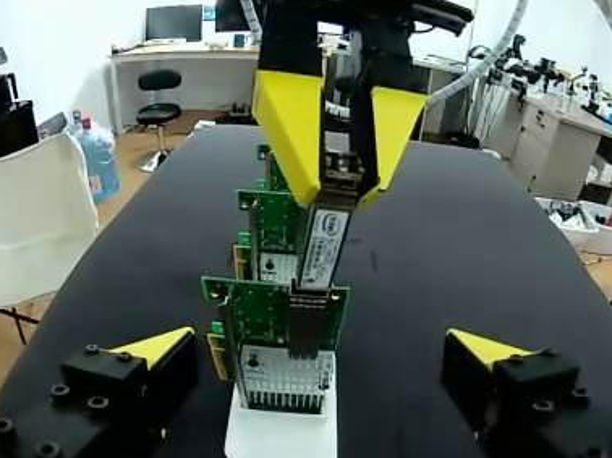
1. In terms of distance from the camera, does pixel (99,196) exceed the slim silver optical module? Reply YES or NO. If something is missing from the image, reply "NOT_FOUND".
YES
